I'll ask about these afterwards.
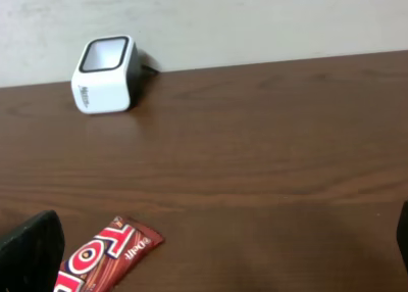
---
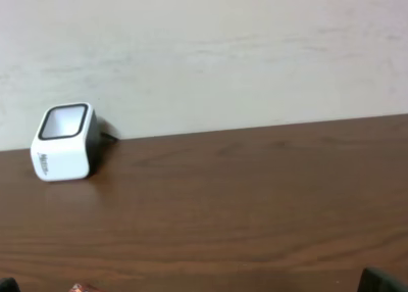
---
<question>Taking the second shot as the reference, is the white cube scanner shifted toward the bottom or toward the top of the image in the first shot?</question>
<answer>Toward the top.</answer>
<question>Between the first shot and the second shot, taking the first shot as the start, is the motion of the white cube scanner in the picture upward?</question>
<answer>No.</answer>
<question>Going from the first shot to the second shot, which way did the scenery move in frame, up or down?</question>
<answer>Down.</answer>
